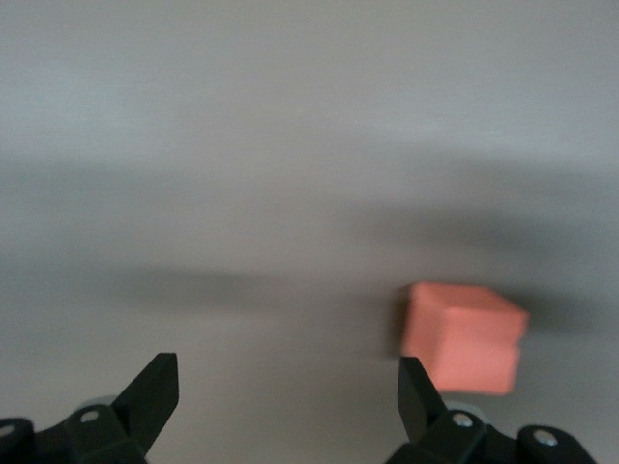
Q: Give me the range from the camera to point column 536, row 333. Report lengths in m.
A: approx. 0.324 metres
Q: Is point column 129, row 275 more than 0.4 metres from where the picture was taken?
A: no
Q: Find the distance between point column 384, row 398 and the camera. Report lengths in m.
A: approx. 0.323 metres
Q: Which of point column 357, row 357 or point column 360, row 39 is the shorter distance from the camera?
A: point column 360, row 39
